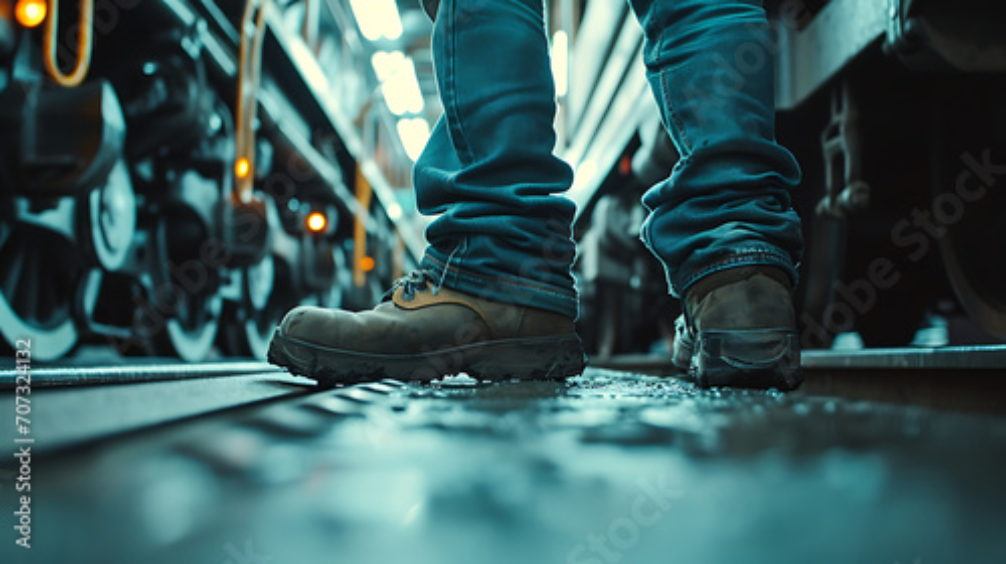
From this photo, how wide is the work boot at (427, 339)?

I'd say 10.1 centimetres.

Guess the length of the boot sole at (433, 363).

My estimate is 30.5 centimetres.

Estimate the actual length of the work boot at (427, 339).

Approximately 29.4 centimetres.

